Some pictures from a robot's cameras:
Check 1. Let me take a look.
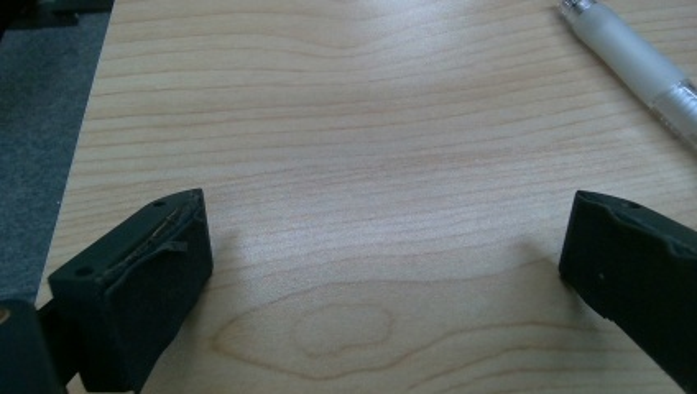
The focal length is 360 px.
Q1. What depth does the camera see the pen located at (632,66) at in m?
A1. 0.114 meters.

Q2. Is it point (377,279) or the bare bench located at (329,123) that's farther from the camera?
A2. The bare bench located at (329,123), it's more distant.

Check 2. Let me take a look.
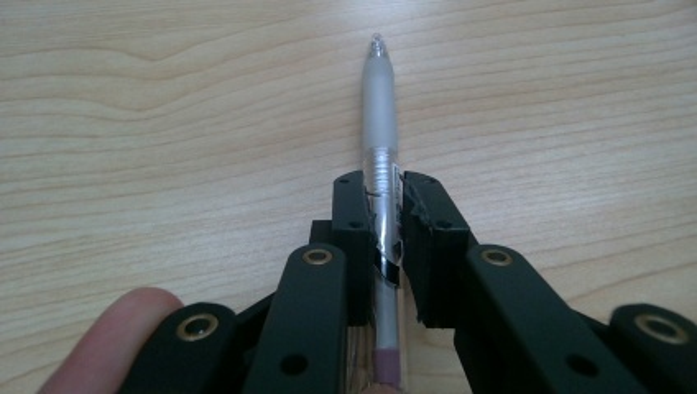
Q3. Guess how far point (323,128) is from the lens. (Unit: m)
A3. Its depth is about 0.128 meters.

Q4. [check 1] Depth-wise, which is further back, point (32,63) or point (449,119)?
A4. Point (32,63), by depth.

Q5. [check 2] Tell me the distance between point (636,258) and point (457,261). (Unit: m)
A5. It's about 0.074 meters.

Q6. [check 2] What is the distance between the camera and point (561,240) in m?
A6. Around 0.110 meters.

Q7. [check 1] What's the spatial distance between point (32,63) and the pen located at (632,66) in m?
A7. Around 1.165 meters.

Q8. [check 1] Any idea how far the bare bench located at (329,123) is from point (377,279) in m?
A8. Roughly 0.052 meters in a straight line.

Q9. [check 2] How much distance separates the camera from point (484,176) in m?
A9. 0.120 meters from the camera.

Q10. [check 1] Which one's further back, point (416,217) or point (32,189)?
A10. Point (32,189) is the farther one.

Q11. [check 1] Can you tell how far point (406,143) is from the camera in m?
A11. The camera is 0.111 meters from point (406,143).

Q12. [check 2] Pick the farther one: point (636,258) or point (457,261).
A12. Point (636,258), by depth.

